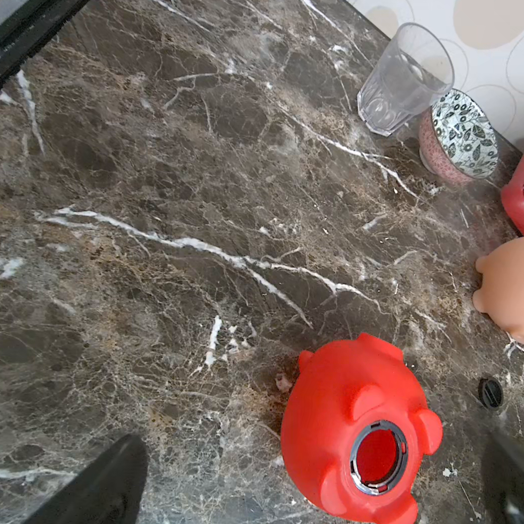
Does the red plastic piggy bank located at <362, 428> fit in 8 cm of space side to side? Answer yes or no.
No
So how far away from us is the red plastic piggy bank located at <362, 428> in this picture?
21.7 cm
